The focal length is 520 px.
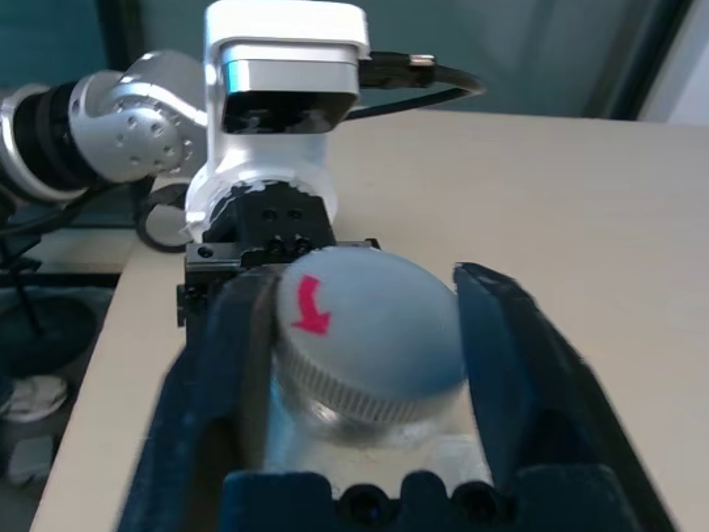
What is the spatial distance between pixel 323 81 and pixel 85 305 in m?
1.439

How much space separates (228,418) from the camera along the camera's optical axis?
0.077 metres

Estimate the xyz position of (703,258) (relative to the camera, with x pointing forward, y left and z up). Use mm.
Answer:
(506, -332, 7)

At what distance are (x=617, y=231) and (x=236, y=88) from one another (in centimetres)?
47.3

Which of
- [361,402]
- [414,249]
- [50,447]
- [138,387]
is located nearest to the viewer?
[361,402]

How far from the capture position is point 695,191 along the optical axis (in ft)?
2.033

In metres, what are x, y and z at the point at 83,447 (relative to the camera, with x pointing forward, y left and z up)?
(0.282, 0.152, -0.102)

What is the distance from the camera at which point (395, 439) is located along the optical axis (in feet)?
0.389

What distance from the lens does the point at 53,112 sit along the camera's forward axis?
28.0cm

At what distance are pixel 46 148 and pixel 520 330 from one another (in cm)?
29.4

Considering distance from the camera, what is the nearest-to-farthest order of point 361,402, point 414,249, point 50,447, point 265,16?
1. point 361,402
2. point 265,16
3. point 414,249
4. point 50,447

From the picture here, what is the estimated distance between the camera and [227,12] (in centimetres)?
16.6

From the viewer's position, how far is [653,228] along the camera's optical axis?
0.542 metres

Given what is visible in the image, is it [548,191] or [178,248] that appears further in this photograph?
[548,191]

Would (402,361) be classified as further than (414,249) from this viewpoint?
No

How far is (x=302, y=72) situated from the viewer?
173mm

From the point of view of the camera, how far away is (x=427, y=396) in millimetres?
114

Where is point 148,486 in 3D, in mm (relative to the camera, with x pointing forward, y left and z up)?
(66, 27, -29)

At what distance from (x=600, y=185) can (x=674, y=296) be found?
193 millimetres

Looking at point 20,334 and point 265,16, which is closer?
point 265,16

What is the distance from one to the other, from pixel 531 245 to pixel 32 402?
1140mm

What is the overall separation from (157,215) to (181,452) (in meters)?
0.410

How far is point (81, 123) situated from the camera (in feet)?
0.894
